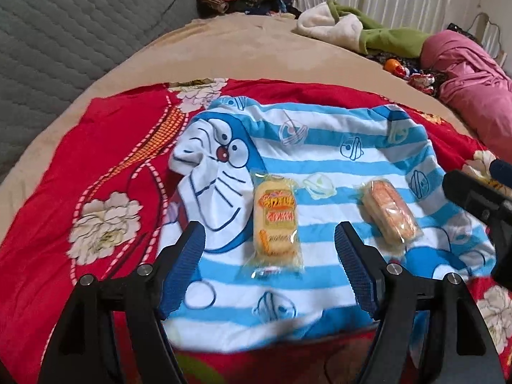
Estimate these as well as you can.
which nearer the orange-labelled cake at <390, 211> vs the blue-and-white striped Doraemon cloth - the orange-labelled cake
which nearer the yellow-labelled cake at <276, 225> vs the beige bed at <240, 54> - the yellow-labelled cake
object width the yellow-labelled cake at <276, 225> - 4 centimetres
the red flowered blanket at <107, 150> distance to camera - 25 centimetres
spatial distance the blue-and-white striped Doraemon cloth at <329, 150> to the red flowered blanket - 31 centimetres
